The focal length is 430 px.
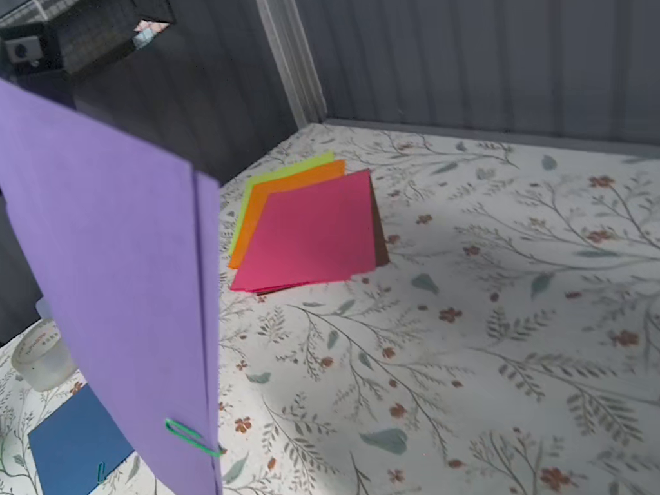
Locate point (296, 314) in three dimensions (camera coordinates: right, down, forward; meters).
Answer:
(-0.038, 0.067, 0.470)

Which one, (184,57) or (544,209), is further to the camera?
(184,57)

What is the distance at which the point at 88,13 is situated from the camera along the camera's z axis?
0.607 m

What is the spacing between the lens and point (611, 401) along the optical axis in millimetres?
331

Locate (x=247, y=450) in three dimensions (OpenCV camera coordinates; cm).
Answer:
(-6.9, 16.0, 35.4)

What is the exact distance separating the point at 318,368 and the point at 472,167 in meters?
0.306

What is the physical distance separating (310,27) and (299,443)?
67.1 cm

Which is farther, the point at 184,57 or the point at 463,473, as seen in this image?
the point at 184,57

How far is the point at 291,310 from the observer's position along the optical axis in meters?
0.477

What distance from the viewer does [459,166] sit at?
59.8 centimetres

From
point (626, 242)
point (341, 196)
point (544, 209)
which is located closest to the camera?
point (626, 242)

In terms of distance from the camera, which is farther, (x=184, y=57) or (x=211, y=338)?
(x=184, y=57)

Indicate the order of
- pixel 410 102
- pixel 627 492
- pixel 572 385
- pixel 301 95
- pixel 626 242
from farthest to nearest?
pixel 301 95 → pixel 410 102 → pixel 626 242 → pixel 572 385 → pixel 627 492

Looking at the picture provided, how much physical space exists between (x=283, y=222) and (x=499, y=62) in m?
0.311

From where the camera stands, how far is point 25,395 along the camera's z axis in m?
0.490

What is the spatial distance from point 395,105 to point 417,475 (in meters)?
0.570

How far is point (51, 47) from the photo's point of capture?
19.7cm

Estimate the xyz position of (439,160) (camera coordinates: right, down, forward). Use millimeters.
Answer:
(125, -100, 623)

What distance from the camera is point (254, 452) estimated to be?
0.351 metres

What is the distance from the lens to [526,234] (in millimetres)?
470

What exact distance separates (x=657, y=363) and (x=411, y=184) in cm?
30.9

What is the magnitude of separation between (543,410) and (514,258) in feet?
0.491

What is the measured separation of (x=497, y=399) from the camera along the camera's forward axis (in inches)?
13.69
